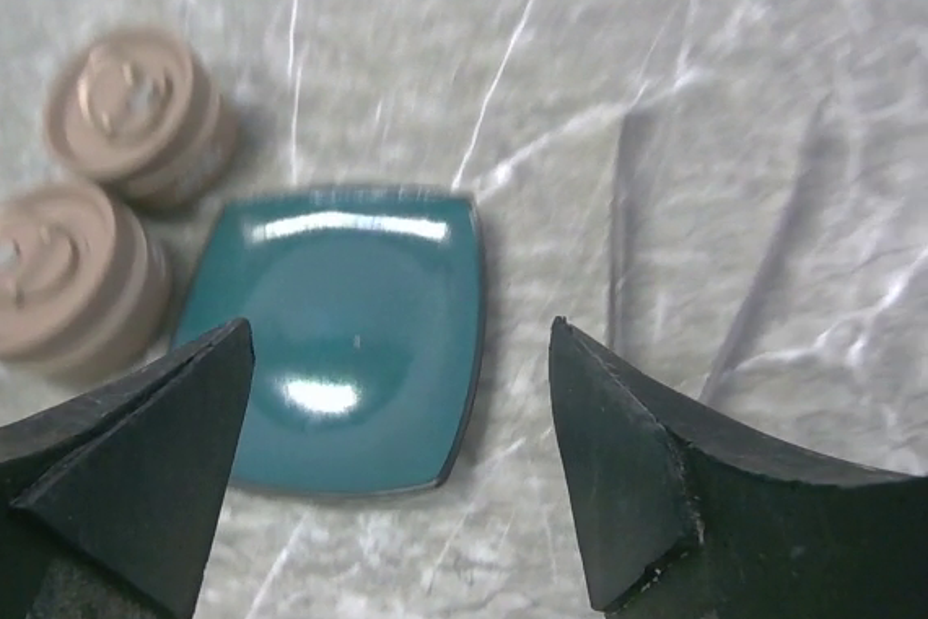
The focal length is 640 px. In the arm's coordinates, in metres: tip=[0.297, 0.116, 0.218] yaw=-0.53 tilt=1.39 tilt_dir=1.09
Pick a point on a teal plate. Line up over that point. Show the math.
Teal plate: at (354, 285)
Where the gripper would land: (509, 488)
Error right in the picture ~ -0.083 m
Error up in the picture ~ 0.114 m
Picture right, in the arm's axes = (cos(yaw), sin(yaw)) = (cos(-0.53), sin(-0.53)) = (0.863, -0.506)
Picture up, in the arm's axes = (-sin(yaw), cos(yaw)) = (0.506, 0.863)
Move = error right * picture right + error up * picture up = -0.083 * (0.863, -0.506) + 0.114 * (0.506, 0.863) = (-0.014, 0.140) m
Target = tip + move = (0.297, 0.116) + (-0.014, 0.140) = (0.283, 0.256) m
Length of the move = sqrt((-0.014)**2 + 0.140**2) = 0.141 m
Already lined up (within 0.02 m)? 0.141 >= 0.02, so no
